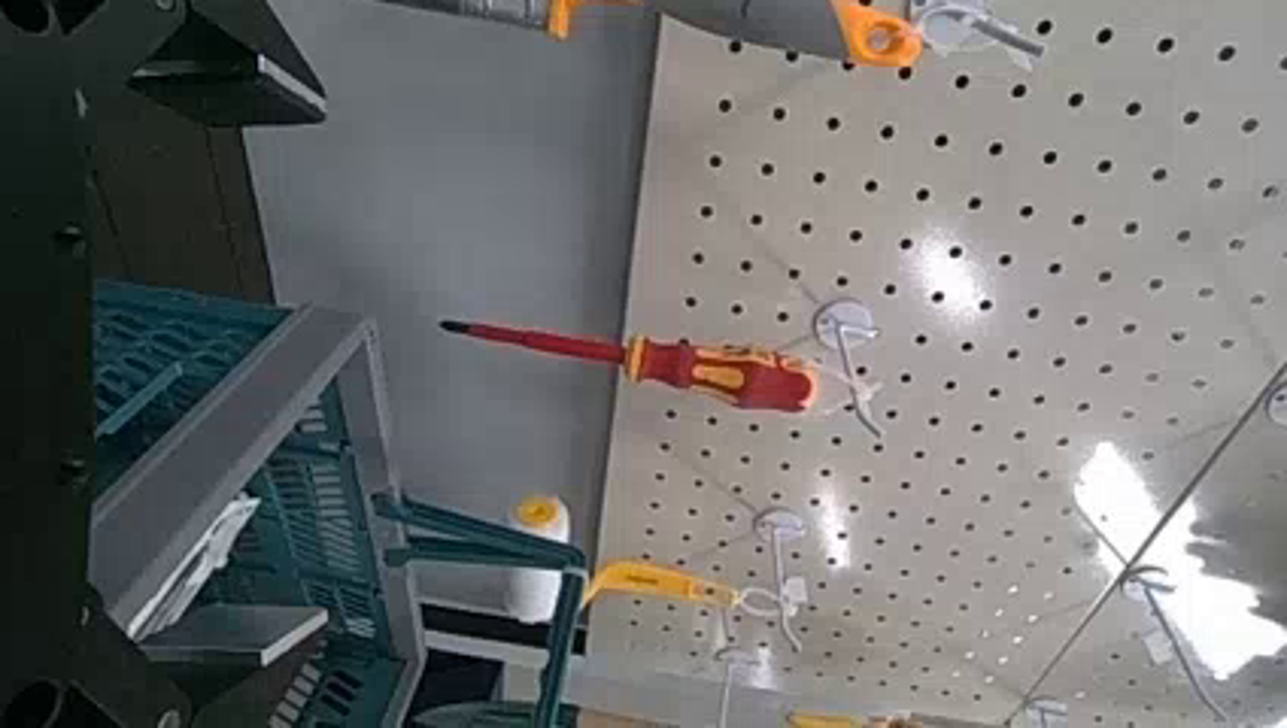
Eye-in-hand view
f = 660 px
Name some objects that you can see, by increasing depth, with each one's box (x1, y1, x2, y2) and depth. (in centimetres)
1. orange handled tool: [832, 0, 923, 67], 26.3 cm
2. teal plastic basket: [94, 282, 404, 728], 27.3 cm
3. orange handled tool: [443, 322, 820, 413], 34.3 cm
4. metal pegboard hook: [813, 297, 883, 440], 40.6 cm
5. white bottle: [507, 494, 571, 625], 43.2 cm
6. metal pegboard hook: [1120, 564, 1229, 722], 49.5 cm
7. metal pegboard hook: [756, 507, 807, 652], 49.9 cm

